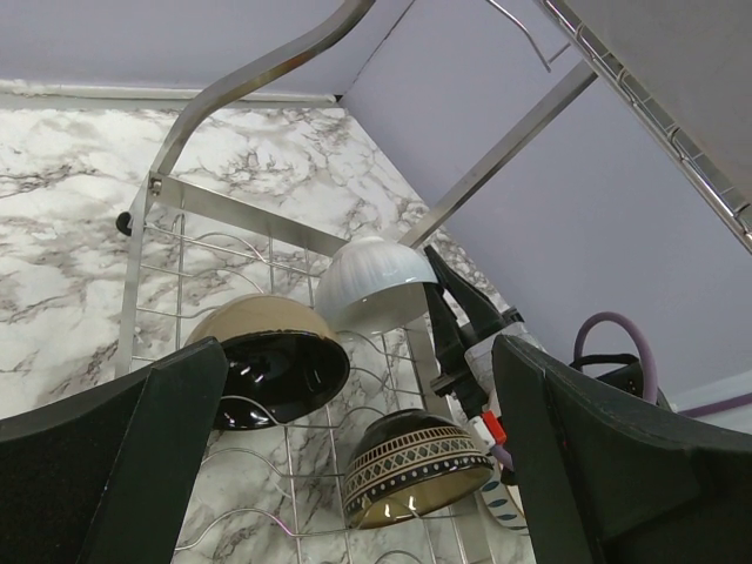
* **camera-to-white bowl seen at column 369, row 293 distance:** 36.0 centimeters
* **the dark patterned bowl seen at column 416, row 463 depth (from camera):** 29.7 centimeters
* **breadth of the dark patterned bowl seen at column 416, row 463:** 9.4 centimeters
